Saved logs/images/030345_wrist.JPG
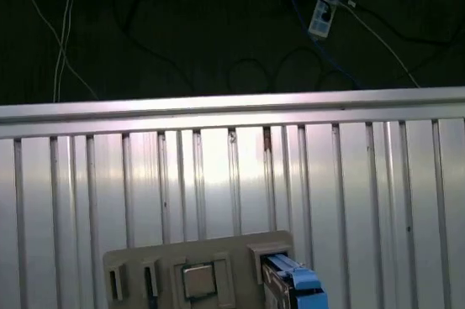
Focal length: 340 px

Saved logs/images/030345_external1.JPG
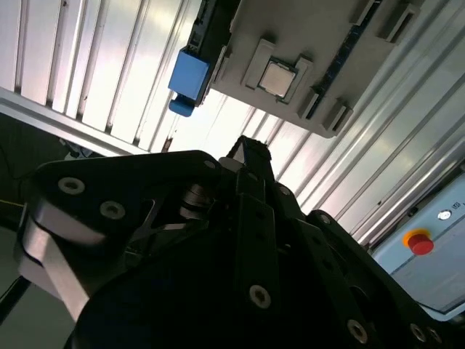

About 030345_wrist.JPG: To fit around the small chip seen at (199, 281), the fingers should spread 3.2 cm.
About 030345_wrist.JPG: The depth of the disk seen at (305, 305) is 21.6 cm.
